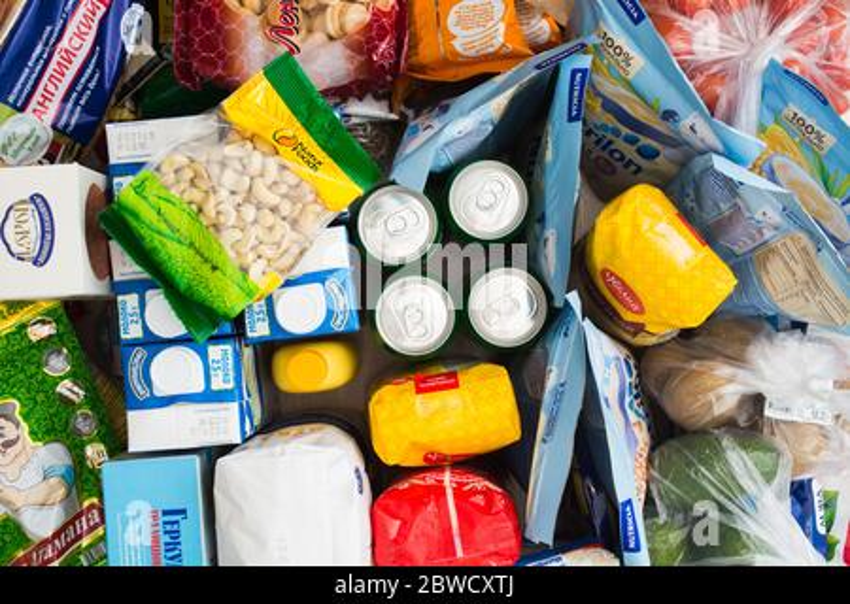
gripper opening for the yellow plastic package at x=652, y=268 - 10 cm
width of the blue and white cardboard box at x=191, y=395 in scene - 10 cm
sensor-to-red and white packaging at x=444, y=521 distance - 85 cm
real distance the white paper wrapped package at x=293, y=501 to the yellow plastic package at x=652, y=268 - 30 cm
